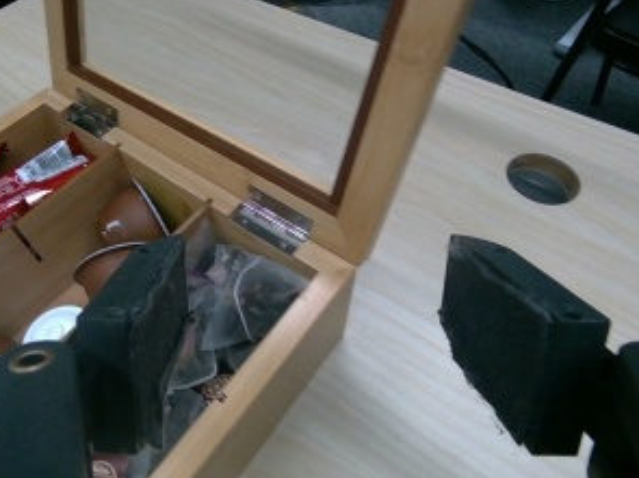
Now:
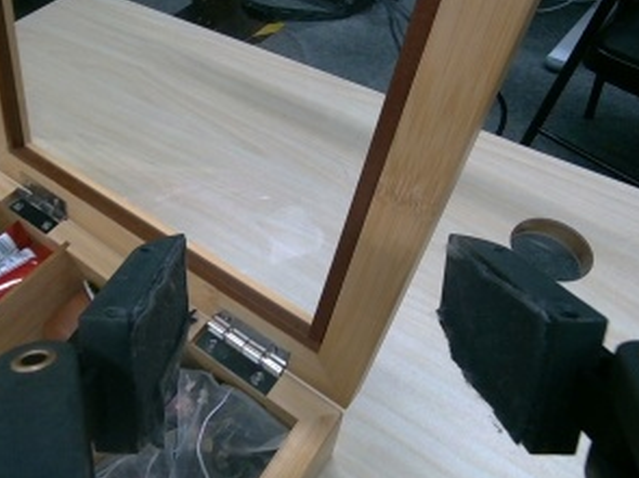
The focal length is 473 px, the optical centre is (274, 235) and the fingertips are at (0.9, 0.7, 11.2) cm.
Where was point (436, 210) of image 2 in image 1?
[434, 68]
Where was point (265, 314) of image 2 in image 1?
[292, 188]
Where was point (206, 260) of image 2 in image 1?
[243, 150]
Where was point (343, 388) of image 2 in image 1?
[356, 248]
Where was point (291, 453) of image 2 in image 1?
[312, 294]
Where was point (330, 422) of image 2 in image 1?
[345, 275]
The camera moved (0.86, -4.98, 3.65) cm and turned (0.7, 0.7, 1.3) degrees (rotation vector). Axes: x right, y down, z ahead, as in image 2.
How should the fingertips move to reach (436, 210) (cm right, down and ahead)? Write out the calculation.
In image 1: (434, 68)
Lens distortion: small
With the camera's turn undone = (434, 68) rotated by (-0.7, -0.7, -1.3) degrees = (423, 72)
Disparity in y = 72 - 210 = -138 px
Pixels from centre = 72 - 235 = -163 px
Depth = (focal length * move down - pixels from centre * move ahead) / disparity = (473 * (-4.98) - (-163) * 3.65) / (-138) = (-2355.54 - (-594.95)) / (-138) = -1760.59 / (-138) = 12.8 cm
Right of the camera = (x - centre x) * depth / focal length = (436 - 274) * 12.8 / 473 = 4.4 cm
Down from the camera = (y - centre y) * depth / focal length = (210 - 235) * 12.8 / 473 = -0.7 cm
From the fingertips = (right, down, depth) - fingertips = (4.4, -0.7, 12.8) - (0.9, 0.7, 11.2) = (3.5, -1.4, 1.6) cm
Between the fingers? no
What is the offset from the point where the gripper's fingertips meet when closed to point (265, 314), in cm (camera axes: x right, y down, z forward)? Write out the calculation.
In image 1: (292, 188)
Lens distortion: small
With the camera's turn undone = (292, 188) rotated by (-0.7, -0.7, -1.3) degrees = (285, 194)
Disparity in y = 194 - 314 = -120 px
Pixels from centre = 194 - 235 = -41 px
Depth = (focal length * move down - pixels from centre * move ahead) / disparity = (473 * (-4.98) - (-41) * 3.65) / (-120) = (-2355.54 - (-149.65)) / (-120) = -2205.89 / (-120) = 18.4 cm
Right of the camera = (x - centre x) * depth / focal length = (265 - 274) * 18.4 / 473 = -0.4 cm
Down from the camera = (y - centre y) * depth / focal length = (314 - 235) * 18.4 / 473 = 3.1 cm
From the fingertips = (right, down, depth) - fingertips = (-0.4, 3.1, 18.4) - (0.9, 0.7, 11.2) = (-1.3, 2.4, 7.2) cm
Between the fingers? no
